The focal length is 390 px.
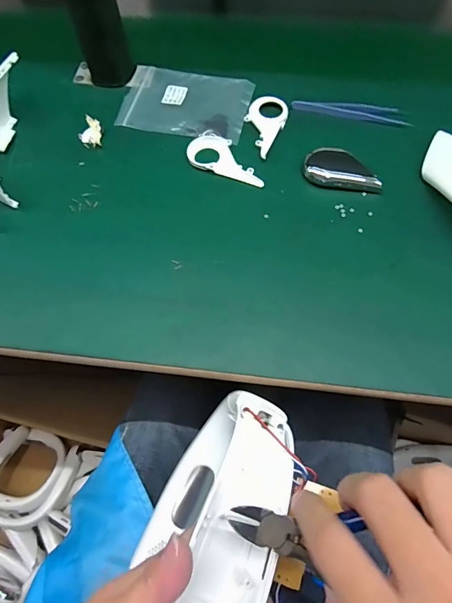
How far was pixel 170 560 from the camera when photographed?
19.8 cm

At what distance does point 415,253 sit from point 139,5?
1.282m

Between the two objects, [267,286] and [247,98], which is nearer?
[267,286]

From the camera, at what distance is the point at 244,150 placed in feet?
1.409

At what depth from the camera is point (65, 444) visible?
37.37 inches

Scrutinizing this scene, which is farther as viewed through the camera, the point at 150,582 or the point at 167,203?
the point at 167,203

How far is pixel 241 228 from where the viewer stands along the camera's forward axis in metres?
0.396

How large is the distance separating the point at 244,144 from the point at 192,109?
8.4 cm

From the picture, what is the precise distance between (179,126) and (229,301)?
0.217m

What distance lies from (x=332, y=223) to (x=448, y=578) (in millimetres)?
311

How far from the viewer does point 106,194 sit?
0.411 metres

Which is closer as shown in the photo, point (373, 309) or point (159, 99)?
point (373, 309)

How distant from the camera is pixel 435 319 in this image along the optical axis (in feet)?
1.169

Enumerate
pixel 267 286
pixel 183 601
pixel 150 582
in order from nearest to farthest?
pixel 150 582, pixel 183 601, pixel 267 286

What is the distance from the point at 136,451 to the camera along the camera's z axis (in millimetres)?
458

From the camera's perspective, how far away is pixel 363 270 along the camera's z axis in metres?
0.383

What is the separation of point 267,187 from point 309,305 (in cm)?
13.3

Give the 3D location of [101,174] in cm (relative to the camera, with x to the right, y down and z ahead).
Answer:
(-13.7, -13.9, 42.4)

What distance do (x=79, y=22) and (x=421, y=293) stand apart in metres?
0.468

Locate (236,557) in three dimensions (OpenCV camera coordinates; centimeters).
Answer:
(0.6, 15.2, 22.9)

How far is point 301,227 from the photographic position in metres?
0.394

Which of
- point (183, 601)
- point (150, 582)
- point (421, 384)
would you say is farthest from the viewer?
point (421, 384)

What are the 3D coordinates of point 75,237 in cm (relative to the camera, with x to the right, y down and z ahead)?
(-15.5, -6.6, 39.7)
